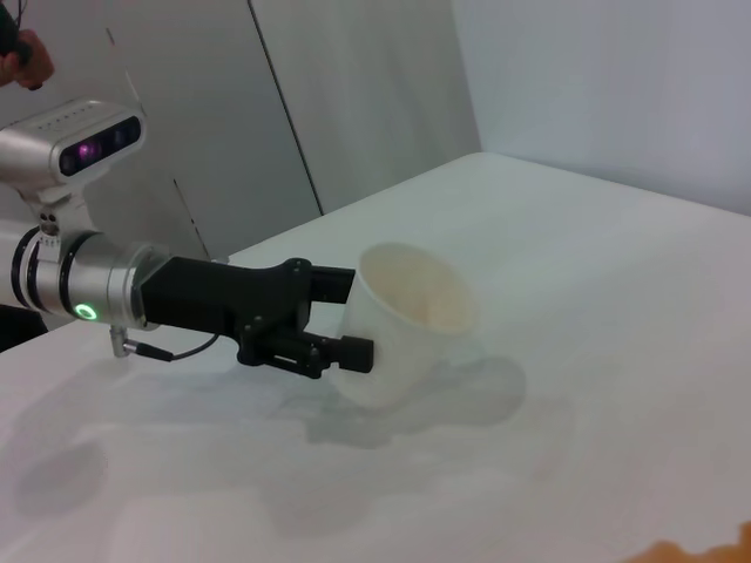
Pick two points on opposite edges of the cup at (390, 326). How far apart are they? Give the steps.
Actual size ~ 6.3 cm
Edge pixels: (345, 313), (449, 345)
Apparent size = sqrt((449 - 345)**2 + (345 - 313)**2) = 109 px
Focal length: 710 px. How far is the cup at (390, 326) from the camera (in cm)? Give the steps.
Distance from the camera = focal length * actual size / apparent size = 710 * 6.3 / 109 = 41.0 cm
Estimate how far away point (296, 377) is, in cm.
52.5
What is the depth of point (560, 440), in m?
0.401
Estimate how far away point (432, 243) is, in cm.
67.4
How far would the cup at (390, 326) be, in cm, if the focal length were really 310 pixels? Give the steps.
Distance from the camera = focal length * actual size / apparent size = 310 * 6.3 / 109 = 17.9 cm
